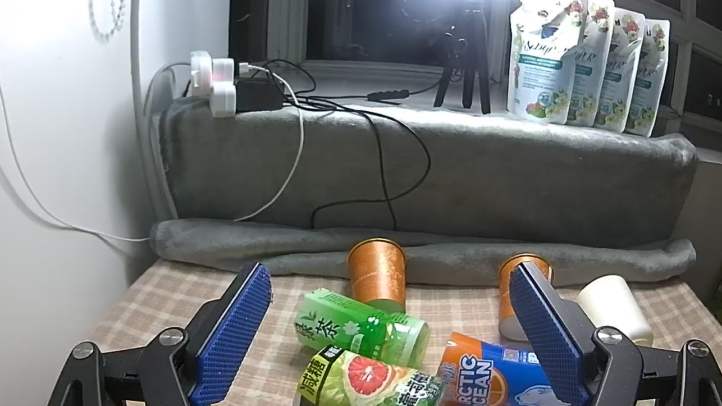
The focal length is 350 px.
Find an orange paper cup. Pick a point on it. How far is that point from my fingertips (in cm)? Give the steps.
Where the fingertips would meet: pixel (390, 261), depth ≈ 13.1 cm
Orange paper cup: pixel (376, 263), depth ≈ 37.7 cm
Ahead = object depth - fingertip depth = 37.7 - 13.1 = 24.6 cm
Right of the fingertips ≈ -1.6 cm
Down from the fingertips ≈ 6.8 cm
Distance = √(ahead² + right² + down²) = √(24.6² + (-1.6)² + 6.8²) = 25.6 cm
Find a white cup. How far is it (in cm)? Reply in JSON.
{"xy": [607, 301], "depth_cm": 30.6}
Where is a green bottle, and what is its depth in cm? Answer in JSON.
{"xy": [329, 319], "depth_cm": 30.0}
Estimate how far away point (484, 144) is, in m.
0.422
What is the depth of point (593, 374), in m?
0.062
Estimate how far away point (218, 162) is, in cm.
44.0
